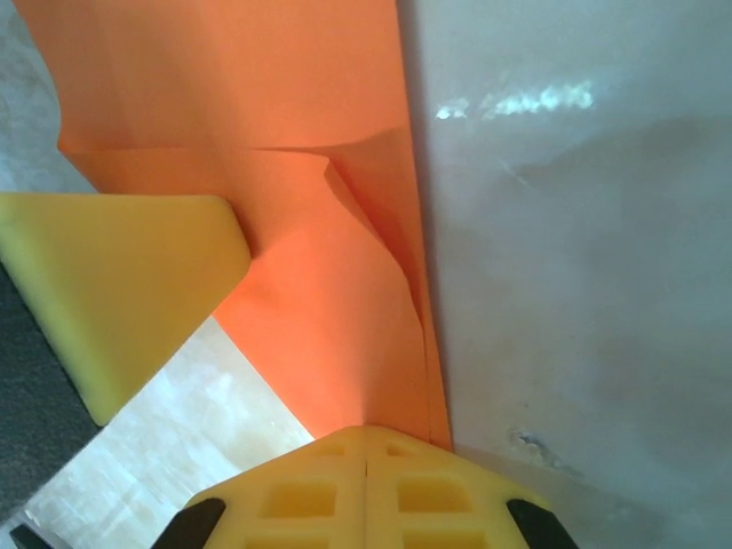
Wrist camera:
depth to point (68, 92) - 10 cm
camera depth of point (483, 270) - 7 cm
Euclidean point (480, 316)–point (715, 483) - 4 cm
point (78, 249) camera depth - 6 cm
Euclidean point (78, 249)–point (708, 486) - 9 cm
